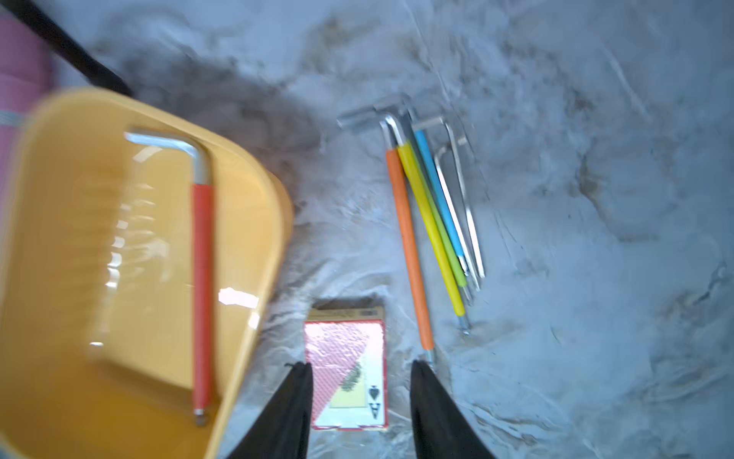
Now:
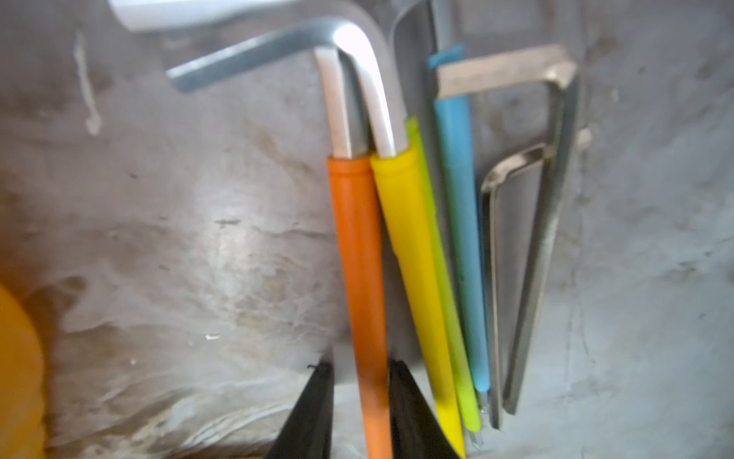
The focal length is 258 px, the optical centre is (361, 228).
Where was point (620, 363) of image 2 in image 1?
[538, 249]
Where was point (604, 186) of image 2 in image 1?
[483, 155]
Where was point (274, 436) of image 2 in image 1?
[362, 294]
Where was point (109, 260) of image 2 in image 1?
[315, 194]
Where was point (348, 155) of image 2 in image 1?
[390, 150]
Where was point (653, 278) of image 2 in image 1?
[527, 194]
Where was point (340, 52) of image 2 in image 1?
[388, 124]
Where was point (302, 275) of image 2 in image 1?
[376, 198]
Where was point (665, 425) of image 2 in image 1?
[603, 308]
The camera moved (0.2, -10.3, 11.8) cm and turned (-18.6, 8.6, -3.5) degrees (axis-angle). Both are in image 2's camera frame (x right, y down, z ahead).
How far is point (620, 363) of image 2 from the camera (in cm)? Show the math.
In image 1: (538, 249)
Lens distortion: small, but non-square pixels can throw off triangulation
Depth ~ 11.1 cm
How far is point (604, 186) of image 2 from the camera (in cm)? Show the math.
In image 1: (483, 155)
Lens distortion: small
Corrected for the turn = (483, 155) rotated by (18.6, -8.6, 3.5) degrees = (460, 68)
Shift in x = 460 - 604 = -144 px
Pixels from centre = 460 - 361 = 99 px
Depth = (focal length * move right - pixels from centre * move ahead) / shift = (258 * 0.2 - 99 * 11.8) / (-144) = (51.6 - 1168.2) / (-144) = -1116.6 / (-144) = 7.8 cm
